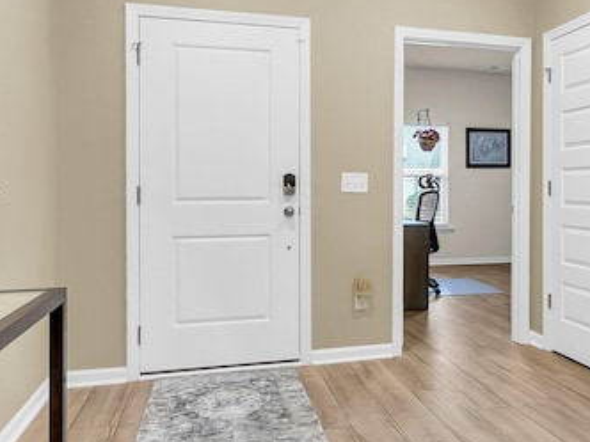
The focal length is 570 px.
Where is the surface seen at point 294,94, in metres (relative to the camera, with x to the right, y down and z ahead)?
(0.00, -0.77, 3.44)

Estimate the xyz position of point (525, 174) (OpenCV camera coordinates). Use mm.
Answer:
(1596, -320, 3734)

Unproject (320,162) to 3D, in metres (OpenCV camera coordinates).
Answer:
(0.17, -0.37, 3.50)

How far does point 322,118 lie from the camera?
11.4 feet

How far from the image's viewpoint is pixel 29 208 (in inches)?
112

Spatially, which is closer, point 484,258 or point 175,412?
point 175,412

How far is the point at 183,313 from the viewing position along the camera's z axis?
11.3 ft

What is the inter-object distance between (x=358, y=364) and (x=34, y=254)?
6.24 feet

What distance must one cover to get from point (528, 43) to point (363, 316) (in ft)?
7.17

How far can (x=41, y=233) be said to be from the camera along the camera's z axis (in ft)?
10.0

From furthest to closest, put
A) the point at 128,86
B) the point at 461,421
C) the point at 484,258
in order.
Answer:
the point at 484,258 → the point at 128,86 → the point at 461,421

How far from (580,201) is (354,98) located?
1.53 meters

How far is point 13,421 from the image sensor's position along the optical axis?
267 centimetres

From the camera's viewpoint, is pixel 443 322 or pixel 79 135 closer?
pixel 79 135

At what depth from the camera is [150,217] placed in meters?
3.37

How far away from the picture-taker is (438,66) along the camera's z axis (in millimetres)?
7533

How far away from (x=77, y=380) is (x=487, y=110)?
6.48m

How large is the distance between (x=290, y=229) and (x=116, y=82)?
130 cm

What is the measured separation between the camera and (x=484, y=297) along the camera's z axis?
18.4 feet

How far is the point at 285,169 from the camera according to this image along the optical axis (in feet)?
11.3

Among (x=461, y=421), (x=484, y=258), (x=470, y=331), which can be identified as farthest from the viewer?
(x=484, y=258)

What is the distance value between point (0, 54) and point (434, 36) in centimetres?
245

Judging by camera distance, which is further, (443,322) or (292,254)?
(443,322)
